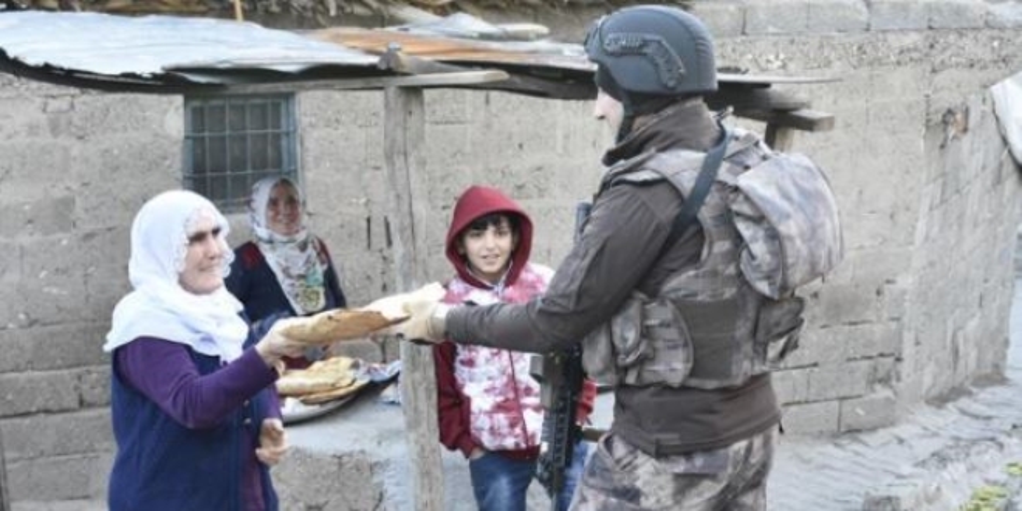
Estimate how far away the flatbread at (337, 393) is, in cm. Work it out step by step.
Edges: (299, 401), (368, 383)
Actual size ~ 27.3 cm
Size in pixels = sqrt((368 - 299)**2 + (401 - 383)**2) = 71 px
Focal length ~ 1840 px
Depth = focal length * actual size / size in pixels = 1840 * 27.3 / 71 = 707.5 cm
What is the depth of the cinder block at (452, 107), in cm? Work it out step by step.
Edges: (426, 112), (473, 112)
Actual size ~ 20.1 cm
Size in pixels = 473 - 426 = 47 px
Depth = focal length * actual size / size in pixels = 1840 * 20.1 / 47 = 786.9 cm
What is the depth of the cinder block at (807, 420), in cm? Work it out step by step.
Edges: (782, 420), (839, 416)
Actual size ~ 28.6 cm
Size in pixels = sqrt((839 - 782)**2 + (420 - 416)**2) = 57 px
Depth = focal length * actual size / size in pixels = 1840 * 28.6 / 57 = 923.2 cm
